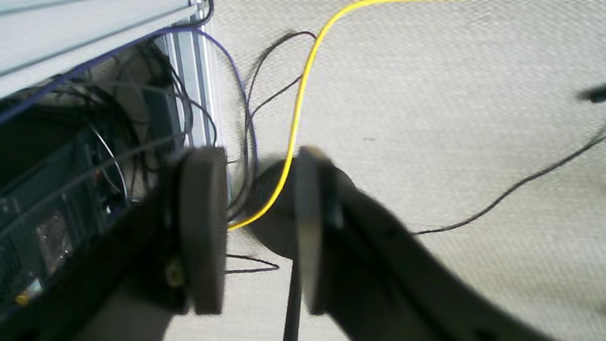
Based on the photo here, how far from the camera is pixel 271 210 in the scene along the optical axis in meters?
0.641

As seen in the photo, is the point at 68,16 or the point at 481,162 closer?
the point at 68,16

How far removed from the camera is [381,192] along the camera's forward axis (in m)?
0.675

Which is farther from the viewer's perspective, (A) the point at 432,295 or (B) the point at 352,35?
(B) the point at 352,35

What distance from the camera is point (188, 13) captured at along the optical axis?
1.553 feet

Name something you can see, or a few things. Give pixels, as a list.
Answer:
- yellow cable (376, 0)

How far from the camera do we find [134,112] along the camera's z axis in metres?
0.611

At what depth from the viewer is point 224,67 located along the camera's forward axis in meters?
0.591

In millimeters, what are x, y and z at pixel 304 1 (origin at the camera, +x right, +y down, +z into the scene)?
(-1, -225, 549)

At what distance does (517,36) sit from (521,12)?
0.094ft

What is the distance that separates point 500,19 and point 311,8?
24.3 cm

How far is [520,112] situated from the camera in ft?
1.982

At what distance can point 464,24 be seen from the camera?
555 millimetres

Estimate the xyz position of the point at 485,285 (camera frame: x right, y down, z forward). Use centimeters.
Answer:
(32.7, 21.1, 74.5)

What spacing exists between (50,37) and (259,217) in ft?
1.449

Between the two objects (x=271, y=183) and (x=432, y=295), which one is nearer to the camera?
(x=432, y=295)

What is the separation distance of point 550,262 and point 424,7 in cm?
48.3

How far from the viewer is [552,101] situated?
0.595 metres
